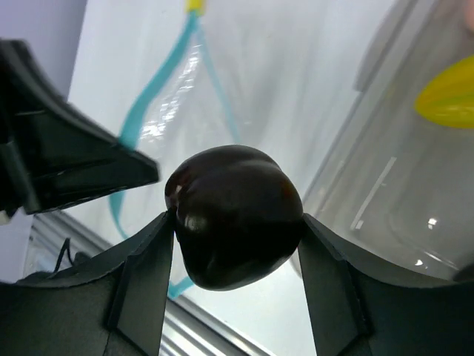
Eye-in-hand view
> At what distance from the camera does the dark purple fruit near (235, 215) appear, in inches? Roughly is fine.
Depth: 5 in.
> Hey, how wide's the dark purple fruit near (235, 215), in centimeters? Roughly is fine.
Probably around 6 cm.
